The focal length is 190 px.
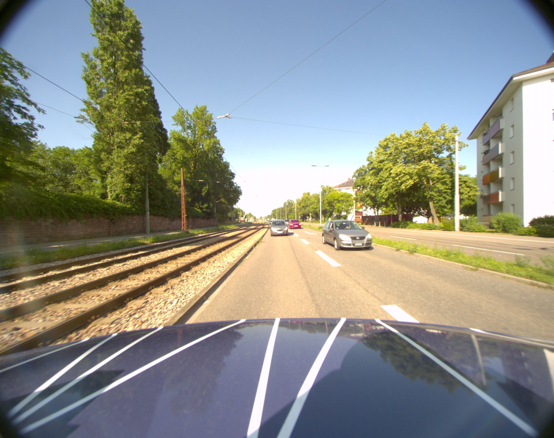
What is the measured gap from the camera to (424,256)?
7.68 m

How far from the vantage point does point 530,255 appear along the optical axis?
8.92 m

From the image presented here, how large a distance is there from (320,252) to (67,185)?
72.3 meters

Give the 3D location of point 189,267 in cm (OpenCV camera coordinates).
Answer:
(-283, 148, 624)

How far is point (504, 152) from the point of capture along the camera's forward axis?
21138 millimetres

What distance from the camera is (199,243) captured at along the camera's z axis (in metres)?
14.1

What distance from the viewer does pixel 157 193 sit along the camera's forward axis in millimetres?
22443

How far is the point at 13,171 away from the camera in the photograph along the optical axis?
16961 mm

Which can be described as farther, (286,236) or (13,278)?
(286,236)

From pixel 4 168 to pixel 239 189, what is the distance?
43.8 m

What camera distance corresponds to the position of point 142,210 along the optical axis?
813 inches

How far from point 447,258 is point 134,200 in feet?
79.6

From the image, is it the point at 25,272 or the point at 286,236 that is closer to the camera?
the point at 25,272

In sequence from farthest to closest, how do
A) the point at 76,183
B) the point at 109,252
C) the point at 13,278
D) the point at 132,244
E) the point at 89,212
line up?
the point at 76,183 > the point at 89,212 > the point at 132,244 > the point at 109,252 > the point at 13,278

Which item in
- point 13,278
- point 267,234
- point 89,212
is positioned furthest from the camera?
point 267,234

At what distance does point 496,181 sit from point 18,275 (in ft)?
125

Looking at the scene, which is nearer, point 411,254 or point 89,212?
point 411,254

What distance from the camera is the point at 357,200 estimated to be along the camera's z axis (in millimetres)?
40624

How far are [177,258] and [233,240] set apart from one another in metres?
7.62

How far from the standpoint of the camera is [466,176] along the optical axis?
2145 centimetres

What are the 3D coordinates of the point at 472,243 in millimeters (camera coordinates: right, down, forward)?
(12879, 1467, 12873)

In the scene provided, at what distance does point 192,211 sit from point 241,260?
89.6 feet

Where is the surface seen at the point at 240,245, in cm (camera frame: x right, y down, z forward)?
(-237, 155, 1225)
